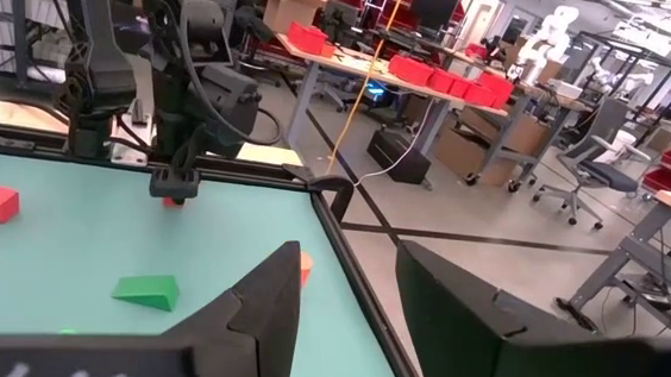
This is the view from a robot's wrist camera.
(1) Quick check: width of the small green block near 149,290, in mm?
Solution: Roughly 30 mm.
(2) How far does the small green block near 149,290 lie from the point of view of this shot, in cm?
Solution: Roughly 39.0 cm.
